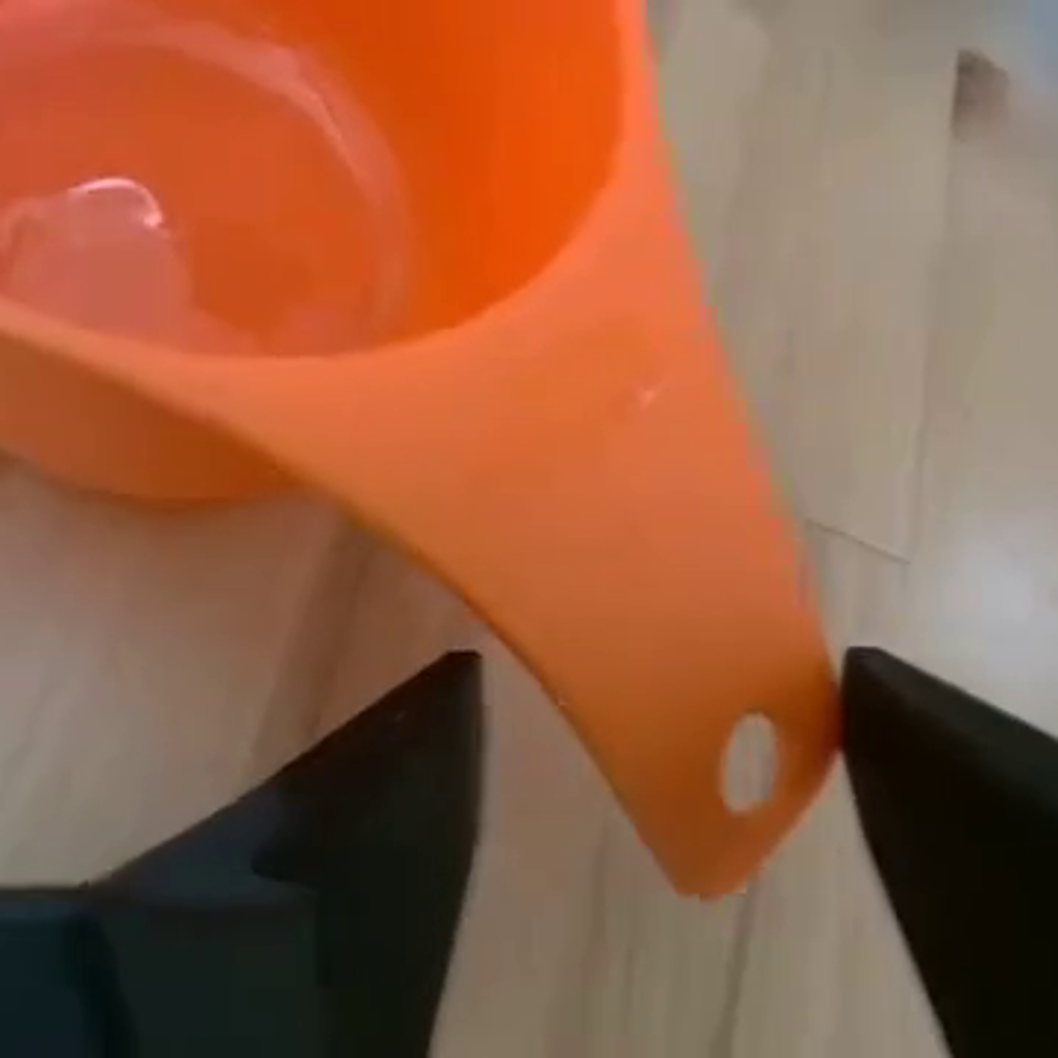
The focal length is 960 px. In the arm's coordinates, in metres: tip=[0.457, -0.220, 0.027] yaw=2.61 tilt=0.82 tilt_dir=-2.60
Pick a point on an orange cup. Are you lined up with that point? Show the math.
Orange cup: at (248, 248)
Where the gripper would land, going straight down: (654, 703)
Offset right in the picture: about -0.049 m
Offset up in the picture: about 0.056 m
Picture right, in the arm's axes = (cos(yaw), sin(yaw)) = (cos(2.61), sin(2.61)) = (-0.862, 0.507)
Picture up, in the arm's axes = (-sin(yaw), cos(yaw)) = (-0.507, -0.862)
Move = offset right * picture right + offset up * picture up = -0.049 * (-0.862, 0.507) + 0.056 * (-0.507, -0.862) = (0.014, -0.073) m
New position = tip + move = (0.457, -0.220) + (0.014, -0.073) = (0.471, -0.293) m
Distance to move = sqrt(0.014^2 + (-0.073)^2) = 0.074 m
Lined up (within 0.02 m)? 0.074 >= 0.02, so no
